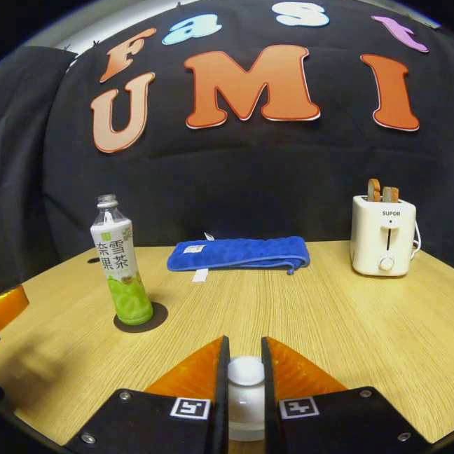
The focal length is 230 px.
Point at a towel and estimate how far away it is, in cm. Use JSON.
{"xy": [240, 254], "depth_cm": 54.0}
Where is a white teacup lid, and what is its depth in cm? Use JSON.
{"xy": [246, 370], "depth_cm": 11.0}
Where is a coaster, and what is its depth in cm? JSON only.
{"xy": [159, 316], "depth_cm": 32.2}
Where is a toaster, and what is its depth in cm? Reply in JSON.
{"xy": [382, 235], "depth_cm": 38.3}
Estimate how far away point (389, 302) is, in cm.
31.3
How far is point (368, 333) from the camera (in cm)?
24.6
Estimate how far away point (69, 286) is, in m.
0.423
